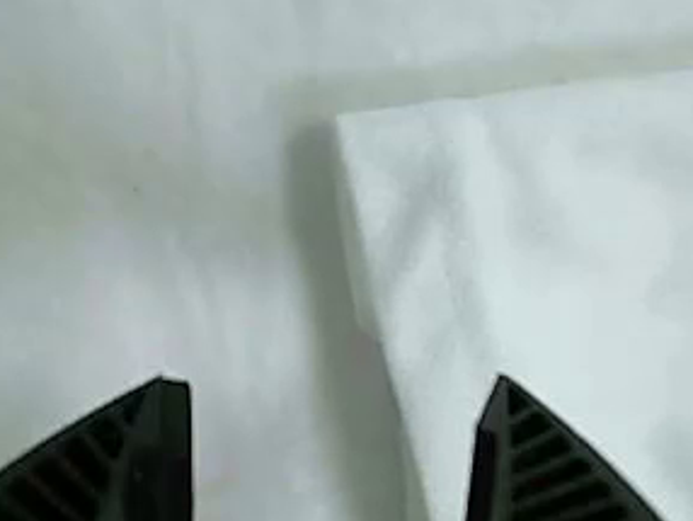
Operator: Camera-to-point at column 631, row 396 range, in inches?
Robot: 6.2 inches
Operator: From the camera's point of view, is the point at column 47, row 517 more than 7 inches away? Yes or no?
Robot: No
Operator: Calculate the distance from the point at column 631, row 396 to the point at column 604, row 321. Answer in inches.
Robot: 0.5 inches
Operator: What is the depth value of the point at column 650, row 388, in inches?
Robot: 6.2 inches
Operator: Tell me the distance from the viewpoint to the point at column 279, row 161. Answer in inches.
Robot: 5.7 inches
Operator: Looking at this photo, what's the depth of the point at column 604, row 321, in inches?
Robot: 6.1 inches
